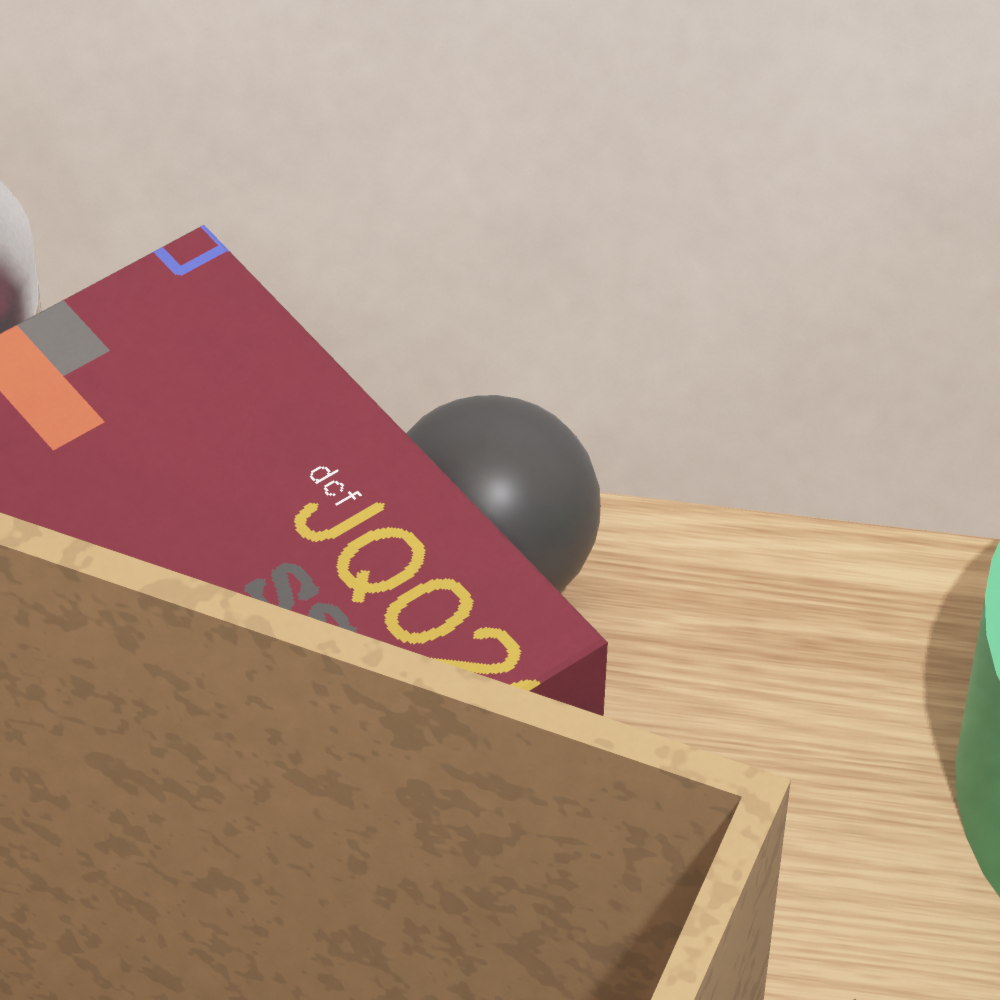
**Does point <791, 459> fall at a range of less than 0.6 m from the camera? True or false?**
false

**What depth does the camera see point <104, 265> at? Reply in plain English.**
Estimated at 1.24 m.

**Point <403, 424> further away than point <764, 633>? True or false?**
true

